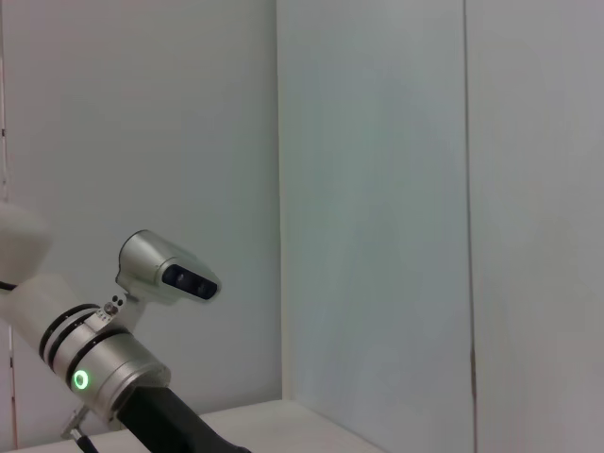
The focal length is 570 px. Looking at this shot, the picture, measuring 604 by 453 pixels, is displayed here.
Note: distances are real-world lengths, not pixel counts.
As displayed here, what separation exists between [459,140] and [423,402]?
0.921ft

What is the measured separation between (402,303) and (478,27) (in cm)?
29.5

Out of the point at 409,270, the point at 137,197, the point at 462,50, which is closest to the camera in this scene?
the point at 462,50

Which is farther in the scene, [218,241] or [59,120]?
[218,241]

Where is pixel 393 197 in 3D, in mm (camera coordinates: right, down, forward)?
(96, -35, 650)

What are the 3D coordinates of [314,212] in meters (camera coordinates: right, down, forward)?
(0.009, -0.022, 0.790)

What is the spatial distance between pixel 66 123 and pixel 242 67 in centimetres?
25.3

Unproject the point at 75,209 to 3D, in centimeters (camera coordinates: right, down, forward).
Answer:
(-28.7, -2.4, 70.9)

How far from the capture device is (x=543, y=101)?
1.567 ft

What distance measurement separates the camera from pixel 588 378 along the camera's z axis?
45.2 cm

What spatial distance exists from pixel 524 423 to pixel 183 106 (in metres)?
0.560

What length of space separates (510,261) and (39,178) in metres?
0.538

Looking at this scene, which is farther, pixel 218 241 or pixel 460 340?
pixel 218 241

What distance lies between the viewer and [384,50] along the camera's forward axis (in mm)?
655

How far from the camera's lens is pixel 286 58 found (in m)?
0.837

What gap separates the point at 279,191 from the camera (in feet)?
2.810

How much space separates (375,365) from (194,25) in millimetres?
508

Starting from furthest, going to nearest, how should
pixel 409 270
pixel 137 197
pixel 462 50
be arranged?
1. pixel 137 197
2. pixel 409 270
3. pixel 462 50

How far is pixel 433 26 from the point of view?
23.09 inches

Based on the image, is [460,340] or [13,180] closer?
[460,340]

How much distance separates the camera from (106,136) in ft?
2.378

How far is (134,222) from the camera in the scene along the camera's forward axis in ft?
2.449

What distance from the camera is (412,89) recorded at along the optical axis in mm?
616
